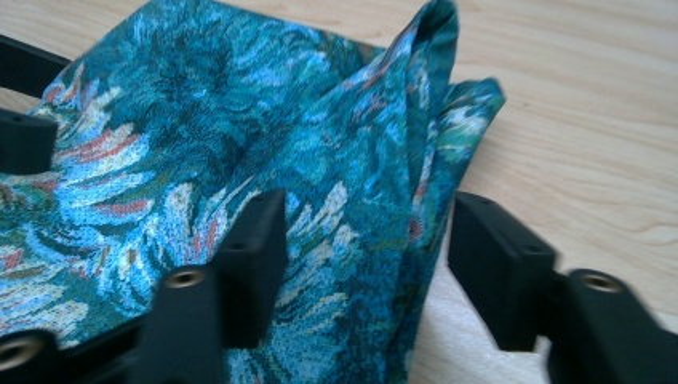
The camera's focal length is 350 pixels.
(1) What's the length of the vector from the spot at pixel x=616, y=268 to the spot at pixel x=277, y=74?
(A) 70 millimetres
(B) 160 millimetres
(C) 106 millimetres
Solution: B
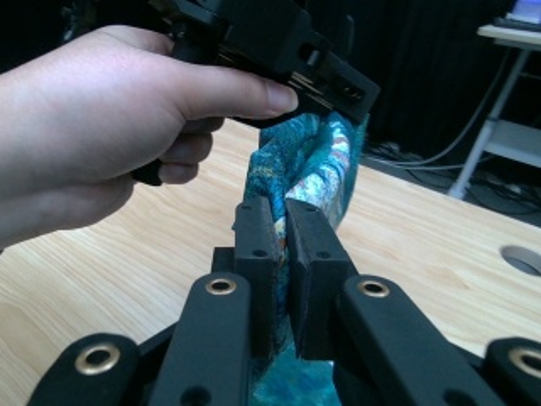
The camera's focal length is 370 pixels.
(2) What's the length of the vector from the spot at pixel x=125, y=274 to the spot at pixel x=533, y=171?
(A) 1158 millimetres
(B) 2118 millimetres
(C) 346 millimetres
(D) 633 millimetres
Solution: B
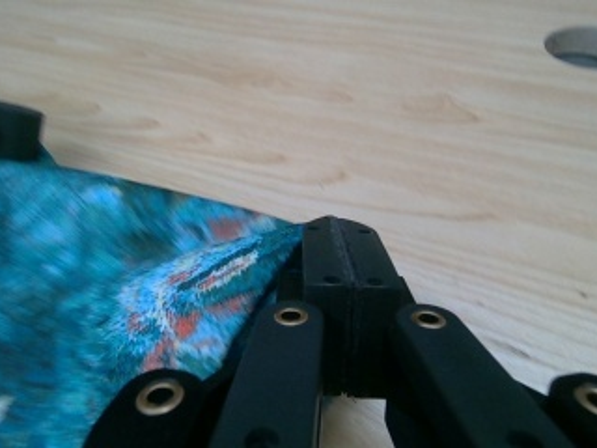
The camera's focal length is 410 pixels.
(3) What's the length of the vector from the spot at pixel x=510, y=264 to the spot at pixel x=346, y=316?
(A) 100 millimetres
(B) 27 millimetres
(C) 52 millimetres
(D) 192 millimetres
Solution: A
